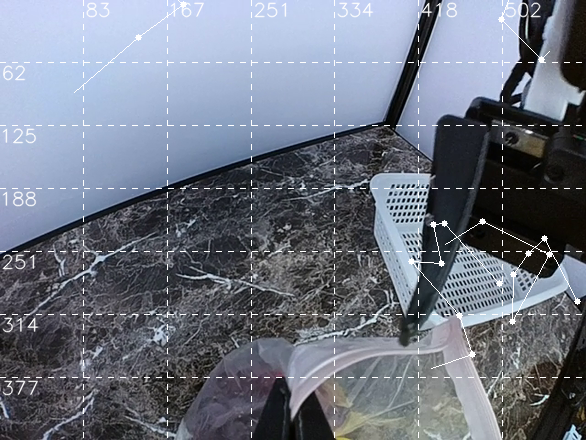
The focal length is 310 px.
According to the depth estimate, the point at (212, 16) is 39.5 centimetres from the camera.
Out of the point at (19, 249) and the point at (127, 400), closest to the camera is the point at (127, 400).
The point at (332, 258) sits 49.0 centimetres from the camera.
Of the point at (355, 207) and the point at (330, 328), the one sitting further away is the point at (355, 207).
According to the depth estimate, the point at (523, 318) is 44.8 centimetres from the camera.
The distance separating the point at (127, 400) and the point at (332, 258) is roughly 36.0 centimetres.
